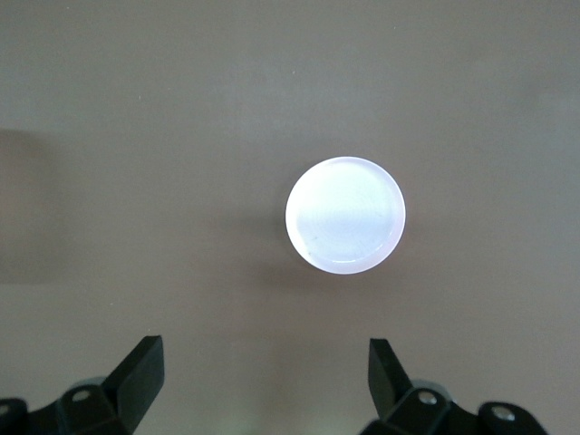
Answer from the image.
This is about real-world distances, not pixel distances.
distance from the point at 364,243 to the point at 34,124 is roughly fifty-six centimetres
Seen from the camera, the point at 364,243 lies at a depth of fifty-six centimetres.
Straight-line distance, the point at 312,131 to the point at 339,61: eleven centimetres.
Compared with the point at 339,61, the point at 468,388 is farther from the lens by nine centimetres.
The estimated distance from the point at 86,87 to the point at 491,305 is seventy-four centimetres.
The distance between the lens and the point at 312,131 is fifty-four centimetres.
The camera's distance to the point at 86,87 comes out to fifty-four centimetres.
